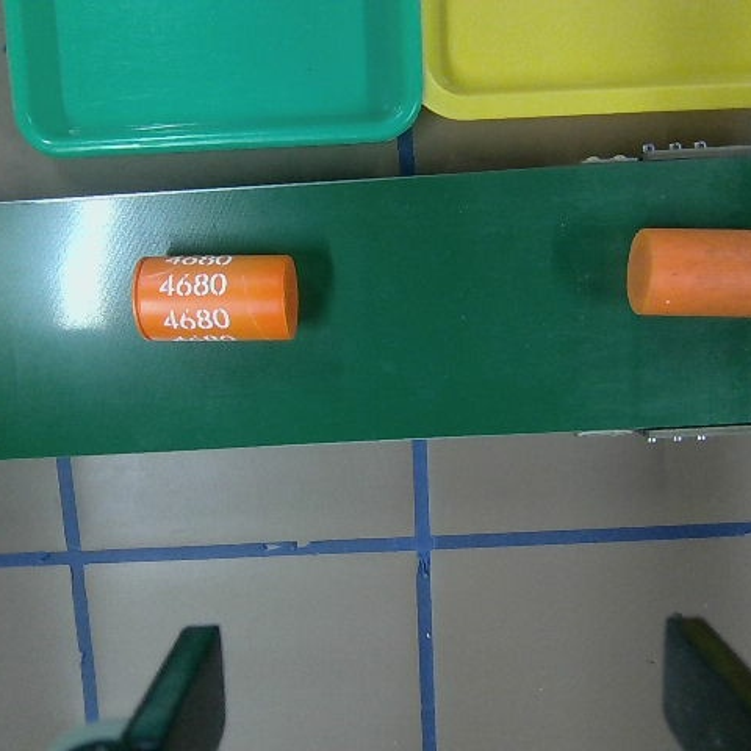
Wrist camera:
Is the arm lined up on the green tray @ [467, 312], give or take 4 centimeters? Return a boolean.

false

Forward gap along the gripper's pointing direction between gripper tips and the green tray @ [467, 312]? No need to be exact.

26 centimeters

